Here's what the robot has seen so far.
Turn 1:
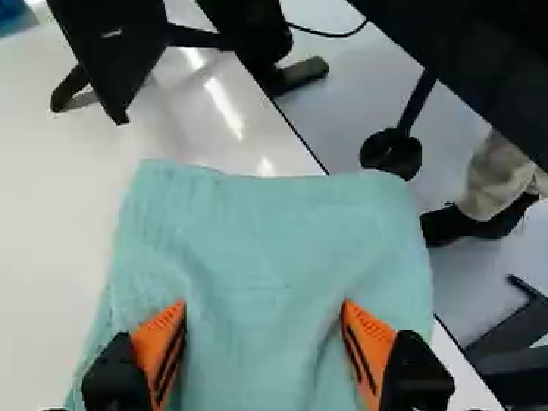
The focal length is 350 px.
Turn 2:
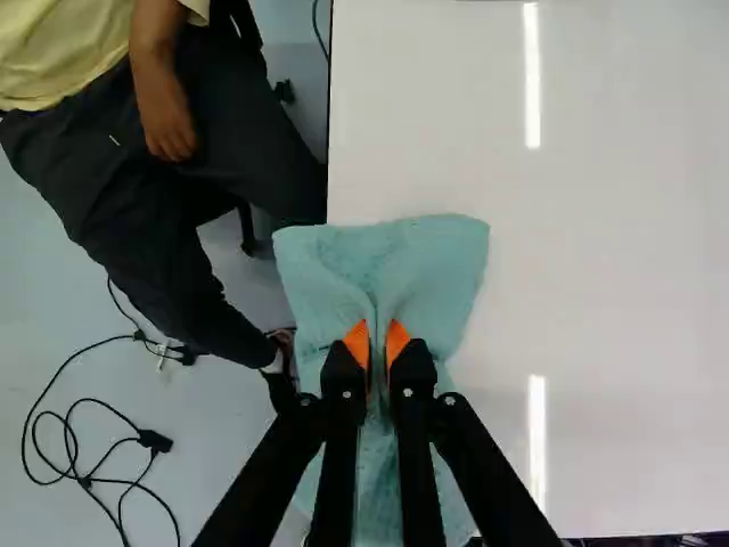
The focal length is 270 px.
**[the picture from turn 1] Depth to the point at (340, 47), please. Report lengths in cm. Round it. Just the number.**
152

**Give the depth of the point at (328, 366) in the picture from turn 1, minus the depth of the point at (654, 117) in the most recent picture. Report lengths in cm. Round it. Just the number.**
-6

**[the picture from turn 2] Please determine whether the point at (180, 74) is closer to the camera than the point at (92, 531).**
Yes.

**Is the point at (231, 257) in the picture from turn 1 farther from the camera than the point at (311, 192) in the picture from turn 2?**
No.

